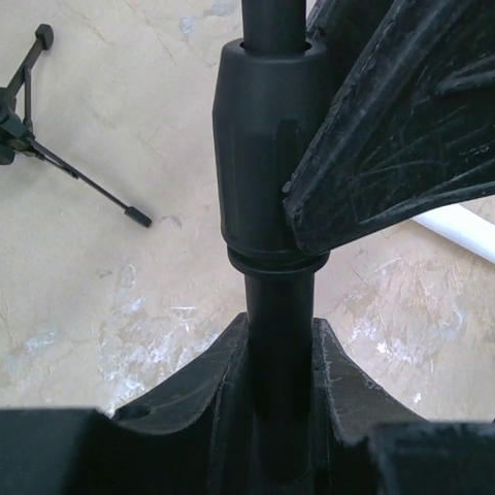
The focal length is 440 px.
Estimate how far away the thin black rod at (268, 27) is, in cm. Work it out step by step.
Physical size ≈ 1.0 cm
Endpoints: (243, 27), (304, 27)
Size in pixels = 304 - 243 = 61 px
Distance = focal length * physical size / size in pixels = 440 * 1.0 / 61 = 7.2 cm
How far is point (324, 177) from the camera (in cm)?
7.7
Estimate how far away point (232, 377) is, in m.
0.09
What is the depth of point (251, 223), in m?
0.09
